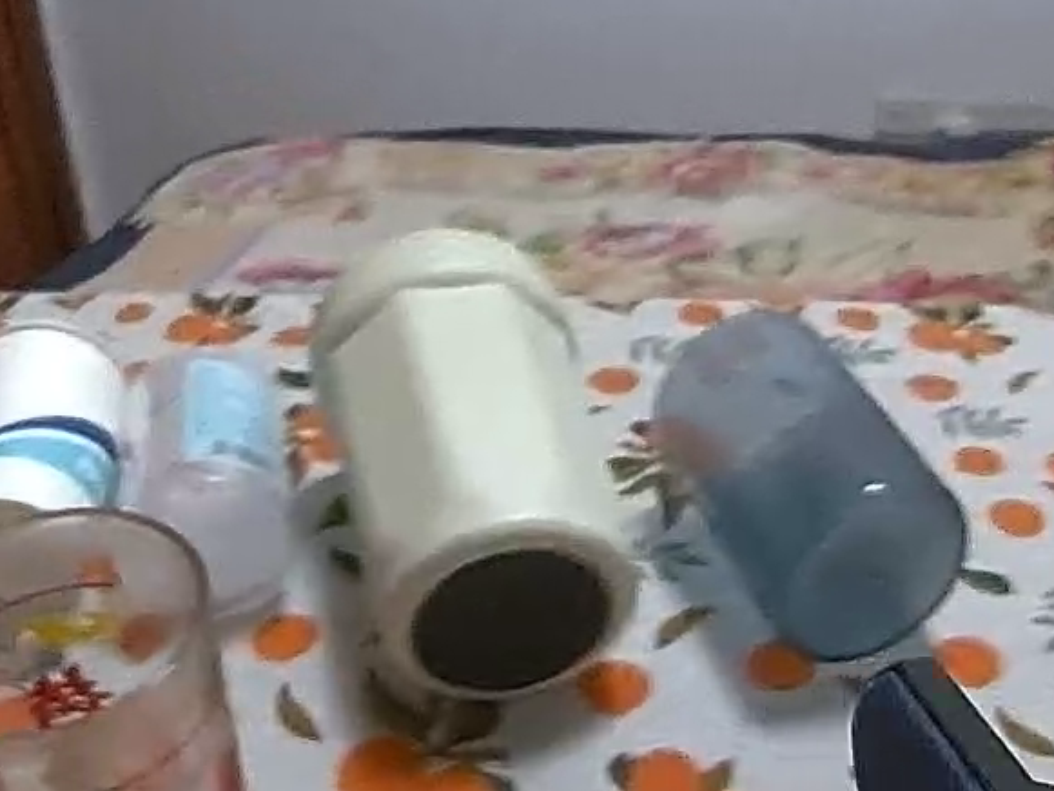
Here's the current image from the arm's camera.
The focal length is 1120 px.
### Would moving the gripper rightward in the image take it from the translucent blue tumbler toward the cream faceted mug?
no

### If the translucent blue tumbler tows the cream faceted mug behind it, which way is the pair heading in the image, right or left?
right

